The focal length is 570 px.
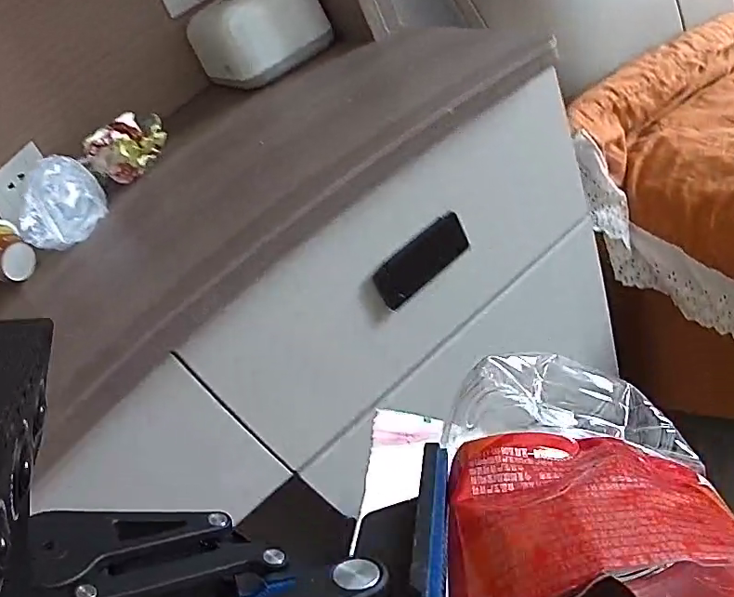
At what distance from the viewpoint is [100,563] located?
0.149m

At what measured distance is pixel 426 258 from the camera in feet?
1.275

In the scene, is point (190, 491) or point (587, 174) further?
point (587, 174)

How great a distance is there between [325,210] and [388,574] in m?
0.259

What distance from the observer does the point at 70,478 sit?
30.0 centimetres

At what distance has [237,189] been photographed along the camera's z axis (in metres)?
0.373

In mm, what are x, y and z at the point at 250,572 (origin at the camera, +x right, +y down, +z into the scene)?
(-39, 83, 160)

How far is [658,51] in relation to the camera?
0.665 meters

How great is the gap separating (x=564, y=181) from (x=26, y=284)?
0.488 m

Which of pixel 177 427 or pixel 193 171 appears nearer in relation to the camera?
pixel 177 427

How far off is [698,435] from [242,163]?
892 mm

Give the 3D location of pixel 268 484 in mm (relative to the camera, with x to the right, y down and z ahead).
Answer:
(-75, 134, 398)

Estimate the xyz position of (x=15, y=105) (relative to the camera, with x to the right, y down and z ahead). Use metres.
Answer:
(-0.416, -0.223, 0.543)

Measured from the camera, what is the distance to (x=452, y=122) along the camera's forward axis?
0.337m

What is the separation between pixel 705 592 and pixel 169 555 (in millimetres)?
159

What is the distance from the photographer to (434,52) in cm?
41.9

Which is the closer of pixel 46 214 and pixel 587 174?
pixel 46 214

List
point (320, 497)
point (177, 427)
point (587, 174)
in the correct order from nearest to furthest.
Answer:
point (177, 427)
point (320, 497)
point (587, 174)

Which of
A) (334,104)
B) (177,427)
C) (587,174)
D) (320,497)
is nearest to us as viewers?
(177,427)

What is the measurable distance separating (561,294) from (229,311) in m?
0.303

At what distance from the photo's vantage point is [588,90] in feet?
2.176

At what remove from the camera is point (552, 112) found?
40.1 cm

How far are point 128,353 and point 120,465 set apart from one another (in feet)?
0.276
